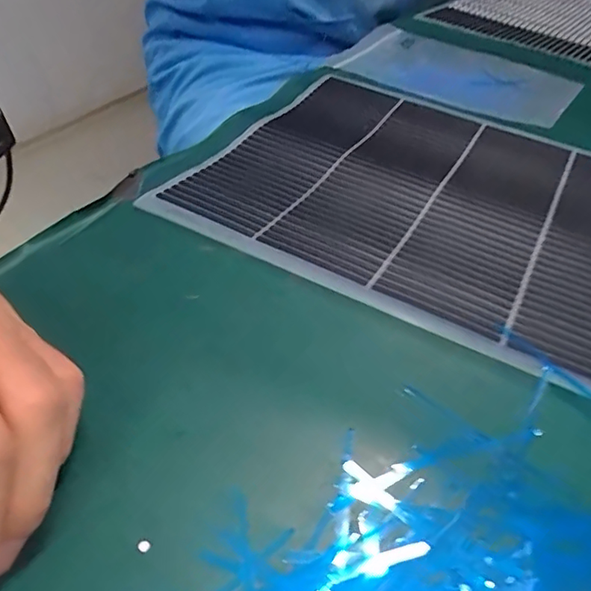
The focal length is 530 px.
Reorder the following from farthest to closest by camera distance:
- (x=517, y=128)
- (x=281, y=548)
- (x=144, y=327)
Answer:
1. (x=517, y=128)
2. (x=144, y=327)
3. (x=281, y=548)

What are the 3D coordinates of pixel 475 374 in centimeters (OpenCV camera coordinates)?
(7.3, 3.2, 21.5)

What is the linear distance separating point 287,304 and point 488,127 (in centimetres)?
23.4

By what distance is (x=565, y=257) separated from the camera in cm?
40.5

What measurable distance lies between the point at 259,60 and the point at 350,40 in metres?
0.118

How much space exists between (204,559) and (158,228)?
0.167 meters

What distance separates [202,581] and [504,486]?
0.105 meters

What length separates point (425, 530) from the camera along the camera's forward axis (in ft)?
0.545

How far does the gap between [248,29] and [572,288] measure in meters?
0.496

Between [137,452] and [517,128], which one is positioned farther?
[517,128]

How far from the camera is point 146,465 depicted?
174mm

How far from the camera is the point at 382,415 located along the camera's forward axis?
0.654 ft

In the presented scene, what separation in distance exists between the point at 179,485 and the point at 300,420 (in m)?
0.049

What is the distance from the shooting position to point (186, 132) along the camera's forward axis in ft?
2.172

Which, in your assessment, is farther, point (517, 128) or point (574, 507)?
point (517, 128)

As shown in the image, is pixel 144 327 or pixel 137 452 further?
pixel 144 327

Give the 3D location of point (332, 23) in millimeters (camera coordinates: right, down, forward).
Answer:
(44, -326, 651)

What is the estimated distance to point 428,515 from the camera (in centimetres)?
16.9

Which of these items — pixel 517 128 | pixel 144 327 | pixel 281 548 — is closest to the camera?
pixel 281 548

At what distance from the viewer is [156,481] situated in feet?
0.561

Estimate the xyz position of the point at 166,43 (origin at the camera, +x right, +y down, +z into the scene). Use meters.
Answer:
(-0.176, -0.341, 0.728)

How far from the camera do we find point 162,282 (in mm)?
244

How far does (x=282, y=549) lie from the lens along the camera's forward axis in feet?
0.521
